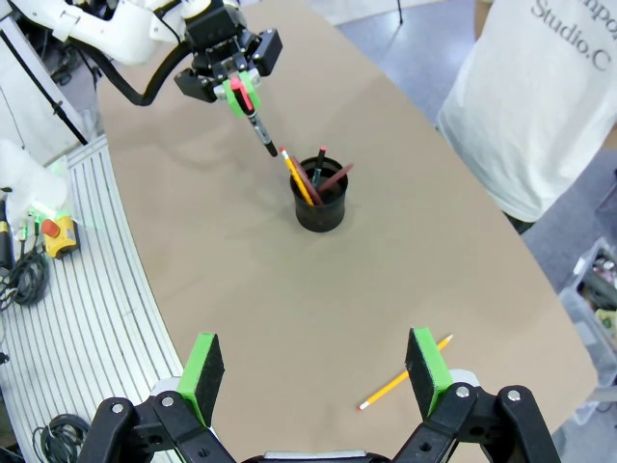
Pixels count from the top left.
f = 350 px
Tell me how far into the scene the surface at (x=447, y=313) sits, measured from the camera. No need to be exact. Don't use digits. Fifty-one centimetres.
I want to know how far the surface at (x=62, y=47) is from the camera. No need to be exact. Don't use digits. Two hundred twenty-seven centimetres.
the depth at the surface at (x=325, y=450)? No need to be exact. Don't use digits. Forty-five centimetres.
